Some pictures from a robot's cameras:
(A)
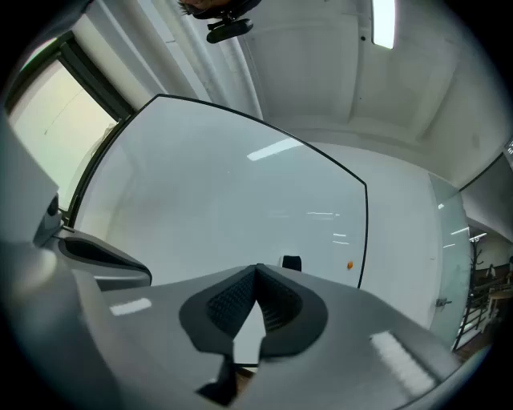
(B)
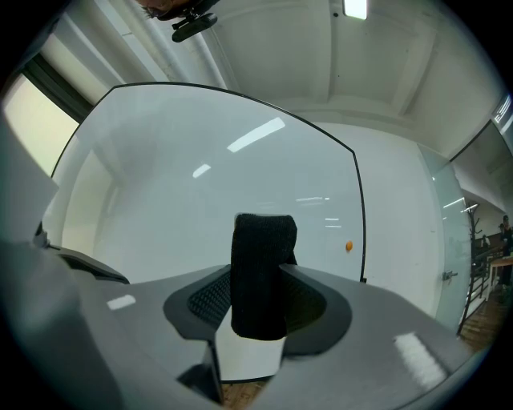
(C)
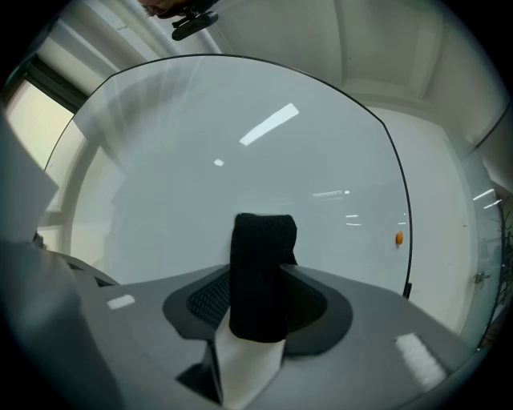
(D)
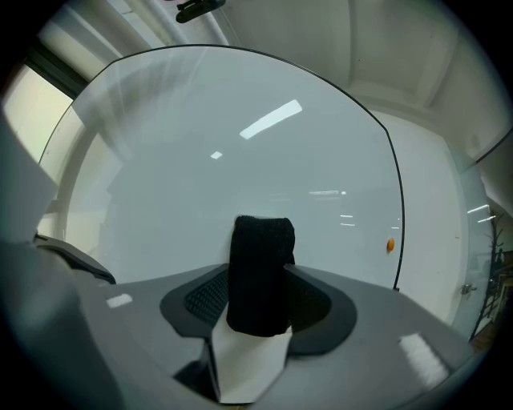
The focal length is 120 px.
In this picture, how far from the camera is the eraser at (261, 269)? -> Roughly 9.2 cm
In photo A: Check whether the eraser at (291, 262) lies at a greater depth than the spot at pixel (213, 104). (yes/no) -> No
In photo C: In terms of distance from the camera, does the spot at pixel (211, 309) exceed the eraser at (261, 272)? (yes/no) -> No
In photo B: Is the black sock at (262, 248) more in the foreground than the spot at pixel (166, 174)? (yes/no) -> Yes
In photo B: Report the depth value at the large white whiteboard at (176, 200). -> Roughly 21.8 cm
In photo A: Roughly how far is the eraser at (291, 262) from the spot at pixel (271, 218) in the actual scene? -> Roughly 13.7 cm
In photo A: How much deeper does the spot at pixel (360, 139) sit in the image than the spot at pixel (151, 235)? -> Roughly 116.8 cm
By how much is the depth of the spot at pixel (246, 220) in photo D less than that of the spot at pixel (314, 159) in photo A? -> 40.0 cm
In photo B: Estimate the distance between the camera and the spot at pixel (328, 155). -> Roughly 43.2 cm
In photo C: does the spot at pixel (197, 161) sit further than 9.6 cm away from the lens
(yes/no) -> Yes
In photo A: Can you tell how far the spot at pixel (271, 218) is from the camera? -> Roughly 36.3 cm
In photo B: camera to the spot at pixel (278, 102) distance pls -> Roughly 145.9 cm
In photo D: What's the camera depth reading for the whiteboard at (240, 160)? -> Roughly 14.3 cm
